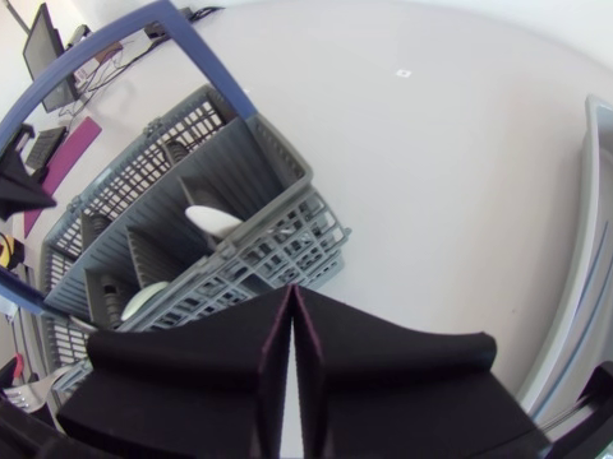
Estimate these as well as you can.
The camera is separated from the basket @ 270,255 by 16.0 centimeters.
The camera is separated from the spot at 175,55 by 61.1 centimeters.
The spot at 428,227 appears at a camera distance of 22.4 centimeters.
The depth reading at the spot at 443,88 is 29.0 centimeters.
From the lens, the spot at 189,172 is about 19.9 centimeters away.
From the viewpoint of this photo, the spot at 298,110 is 33.7 centimeters away.
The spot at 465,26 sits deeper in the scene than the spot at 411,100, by 5.1 centimeters.
